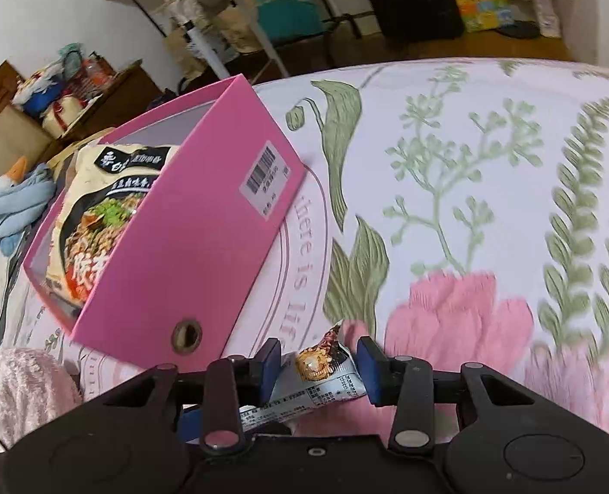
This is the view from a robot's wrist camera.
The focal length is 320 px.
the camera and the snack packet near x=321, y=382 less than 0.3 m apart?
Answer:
yes
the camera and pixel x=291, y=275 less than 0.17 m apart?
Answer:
no
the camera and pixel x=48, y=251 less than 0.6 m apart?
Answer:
yes
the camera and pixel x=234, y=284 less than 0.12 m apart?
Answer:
no
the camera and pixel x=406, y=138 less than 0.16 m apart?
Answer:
no
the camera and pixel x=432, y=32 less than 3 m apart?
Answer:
yes
